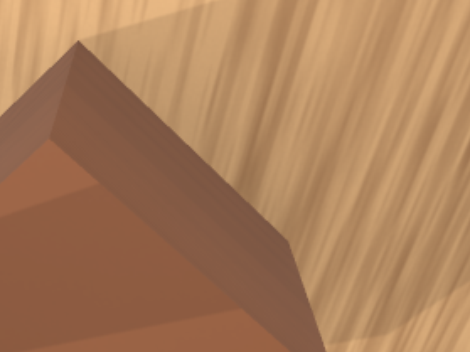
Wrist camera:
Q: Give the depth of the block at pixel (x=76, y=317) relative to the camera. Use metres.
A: 0.082 metres
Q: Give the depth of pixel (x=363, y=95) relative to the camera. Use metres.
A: 0.113 metres
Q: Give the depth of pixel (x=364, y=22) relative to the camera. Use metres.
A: 0.107 metres
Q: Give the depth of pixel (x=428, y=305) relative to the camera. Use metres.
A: 0.135 metres
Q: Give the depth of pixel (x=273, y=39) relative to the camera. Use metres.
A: 0.106 metres
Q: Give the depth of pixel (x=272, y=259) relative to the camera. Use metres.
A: 0.109 metres
